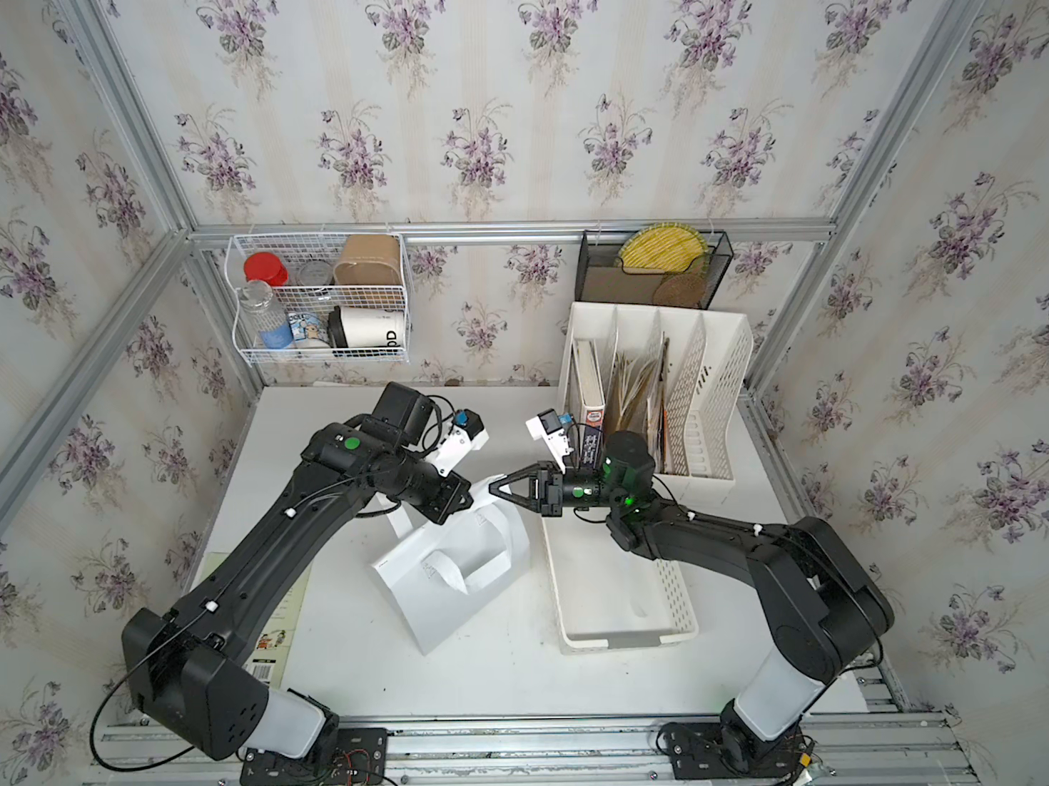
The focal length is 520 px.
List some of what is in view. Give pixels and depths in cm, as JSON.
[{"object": "brown cardboard box", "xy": [365, 259], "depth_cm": 88.8}, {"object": "white black paper cup", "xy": [347, 327], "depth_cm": 92.8}, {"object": "clear plastic water bottle", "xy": [268, 318], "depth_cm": 93.2}, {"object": "green illustrated children's book", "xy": [274, 635], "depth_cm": 85.6}, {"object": "red lidded jar", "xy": [261, 265], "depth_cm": 93.2}, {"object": "purple white spine book", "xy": [588, 370], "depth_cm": 90.8}]
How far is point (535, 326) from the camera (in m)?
1.151
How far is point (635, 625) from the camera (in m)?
0.869
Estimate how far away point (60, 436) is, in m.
0.652
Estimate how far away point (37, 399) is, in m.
0.664
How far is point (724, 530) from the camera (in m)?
0.575
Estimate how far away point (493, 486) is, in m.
0.748
